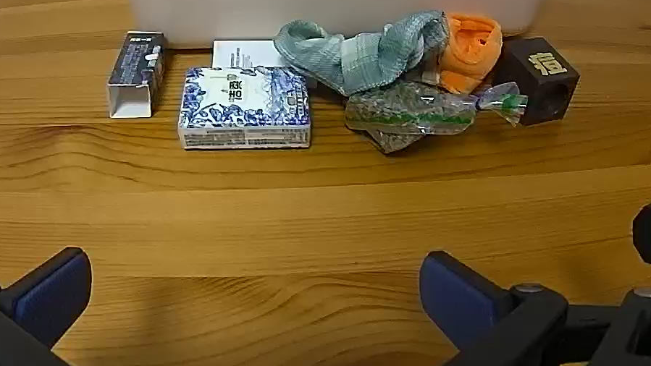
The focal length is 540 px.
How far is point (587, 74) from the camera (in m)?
0.324
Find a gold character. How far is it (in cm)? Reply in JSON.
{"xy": [547, 63], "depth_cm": 27.8}
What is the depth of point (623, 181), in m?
0.252
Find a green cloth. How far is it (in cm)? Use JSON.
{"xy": [358, 53], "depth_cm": 26.2}
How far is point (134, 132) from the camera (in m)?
0.293
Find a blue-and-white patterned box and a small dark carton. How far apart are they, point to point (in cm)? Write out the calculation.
Blue-and-white patterned box: at (245, 108), depth ≈ 27.0 cm
Small dark carton: at (136, 74), depth ≈ 29.2 cm
Gap across the image ≈ 6.3 cm
Depth gap = 29.2 - 27.0 = 2.2 cm
Distance = √(gap across the image² + depth gap²) = √(6.3² + 2.2²) = 6.7 cm
